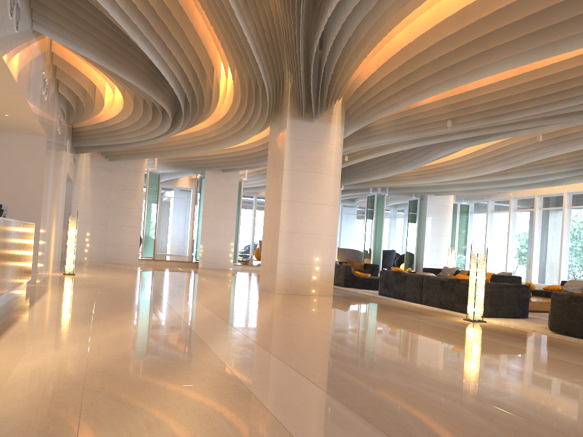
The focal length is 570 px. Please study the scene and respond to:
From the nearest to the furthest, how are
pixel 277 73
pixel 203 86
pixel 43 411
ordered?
pixel 43 411
pixel 277 73
pixel 203 86

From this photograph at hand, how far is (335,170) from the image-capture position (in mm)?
11751

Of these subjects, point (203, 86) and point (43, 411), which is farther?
point (203, 86)

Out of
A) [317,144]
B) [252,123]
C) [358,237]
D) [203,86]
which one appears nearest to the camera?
[203,86]

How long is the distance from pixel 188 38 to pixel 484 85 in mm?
4994

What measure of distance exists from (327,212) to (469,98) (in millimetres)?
3479

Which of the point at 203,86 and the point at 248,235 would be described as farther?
the point at 248,235

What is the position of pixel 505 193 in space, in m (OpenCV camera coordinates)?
(8.51, -0.99, 22.49)

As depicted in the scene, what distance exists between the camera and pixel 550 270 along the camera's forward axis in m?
20.1

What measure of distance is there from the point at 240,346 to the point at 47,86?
6383 millimetres

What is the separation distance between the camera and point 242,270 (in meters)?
20.9

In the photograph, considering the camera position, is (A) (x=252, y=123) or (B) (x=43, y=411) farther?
(A) (x=252, y=123)

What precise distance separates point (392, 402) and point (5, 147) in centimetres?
875

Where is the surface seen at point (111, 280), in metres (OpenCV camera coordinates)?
(-3.78, 1.30, 11.87)

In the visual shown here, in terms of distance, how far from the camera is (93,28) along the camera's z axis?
8.14 metres

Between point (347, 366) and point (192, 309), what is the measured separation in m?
3.67

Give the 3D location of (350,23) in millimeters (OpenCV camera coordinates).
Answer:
(750, -2479, 7321)

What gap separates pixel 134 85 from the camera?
10.1m

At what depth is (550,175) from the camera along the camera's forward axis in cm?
1694

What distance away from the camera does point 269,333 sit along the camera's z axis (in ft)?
20.0

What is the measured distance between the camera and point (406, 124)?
1219cm

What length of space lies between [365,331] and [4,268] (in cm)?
426

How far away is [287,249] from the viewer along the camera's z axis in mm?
11380
